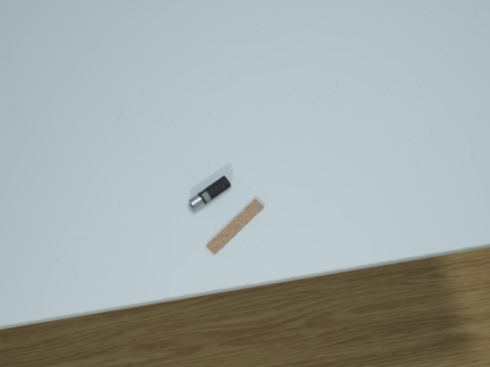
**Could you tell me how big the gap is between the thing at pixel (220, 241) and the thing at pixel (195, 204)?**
about 4.1 cm

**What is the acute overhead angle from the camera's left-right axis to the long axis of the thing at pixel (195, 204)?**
about 37°

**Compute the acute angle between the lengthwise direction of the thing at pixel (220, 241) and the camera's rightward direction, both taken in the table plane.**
about 45°

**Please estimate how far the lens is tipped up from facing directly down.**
about 21°

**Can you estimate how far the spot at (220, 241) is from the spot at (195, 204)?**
about 7.0 cm

